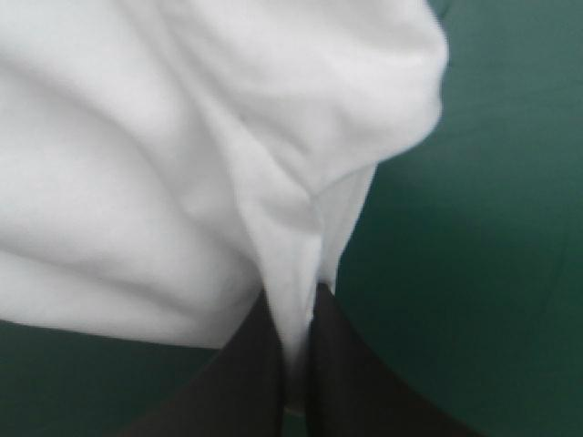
1. How far off is the spot at (248,152) from whoever took this picture?
(A) 190 mm
(B) 373 mm
(C) 97 mm
(D) 731 mm
(C) 97 mm
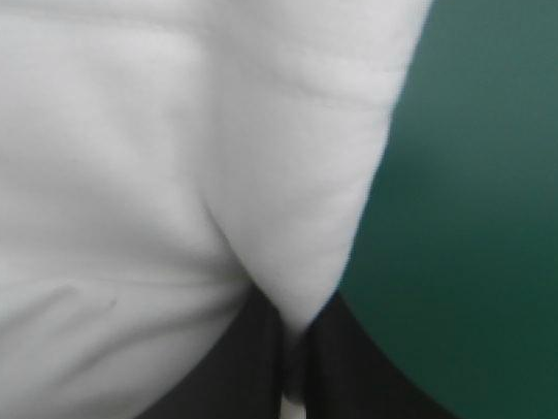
2. How far off is the spot at (432,74) from whoever took this picture?
(A) 122 mm
(B) 70 mm
(A) 122 mm
